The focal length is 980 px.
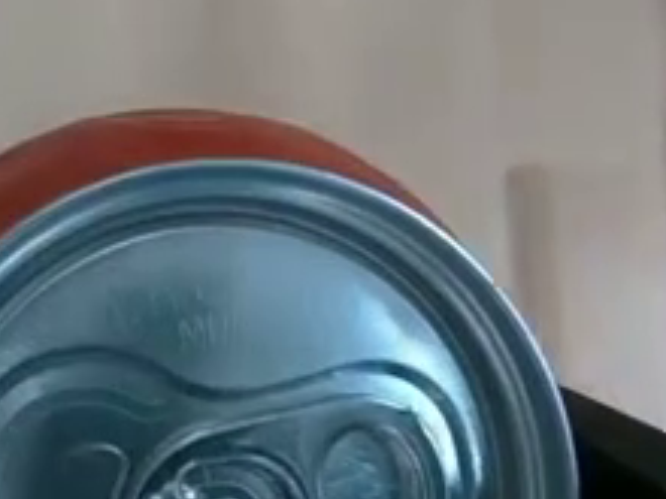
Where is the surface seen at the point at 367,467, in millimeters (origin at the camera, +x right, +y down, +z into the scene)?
(2, 17, 80)

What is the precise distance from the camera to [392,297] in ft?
0.263

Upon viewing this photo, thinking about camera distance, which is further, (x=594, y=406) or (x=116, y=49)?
(x=116, y=49)

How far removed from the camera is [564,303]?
0.253 m

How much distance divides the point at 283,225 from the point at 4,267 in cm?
2.2

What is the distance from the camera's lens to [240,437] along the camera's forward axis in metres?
0.076

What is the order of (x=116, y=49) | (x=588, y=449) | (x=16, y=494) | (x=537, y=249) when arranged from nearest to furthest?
(x=16, y=494), (x=588, y=449), (x=116, y=49), (x=537, y=249)

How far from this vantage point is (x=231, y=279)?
0.249 feet

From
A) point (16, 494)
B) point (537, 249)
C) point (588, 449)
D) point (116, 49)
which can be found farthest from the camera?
point (537, 249)

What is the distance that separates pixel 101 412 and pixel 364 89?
0.565ft

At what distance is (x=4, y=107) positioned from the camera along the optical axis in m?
0.207

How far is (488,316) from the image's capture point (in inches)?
3.26

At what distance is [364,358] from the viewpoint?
3.13 inches

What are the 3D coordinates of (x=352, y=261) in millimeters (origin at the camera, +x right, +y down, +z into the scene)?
(1, 1, 79)

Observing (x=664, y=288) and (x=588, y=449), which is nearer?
(x=588, y=449)

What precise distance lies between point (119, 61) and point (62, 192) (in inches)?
5.94

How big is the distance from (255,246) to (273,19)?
0.161m

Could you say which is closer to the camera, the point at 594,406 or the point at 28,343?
the point at 28,343

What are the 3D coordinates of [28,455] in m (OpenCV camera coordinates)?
(-0.023, 0.015, 0.071)

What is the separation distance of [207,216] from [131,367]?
1.3 centimetres

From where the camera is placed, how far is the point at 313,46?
23.1 cm

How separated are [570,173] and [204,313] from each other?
191 mm

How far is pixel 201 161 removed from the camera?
0.075 meters
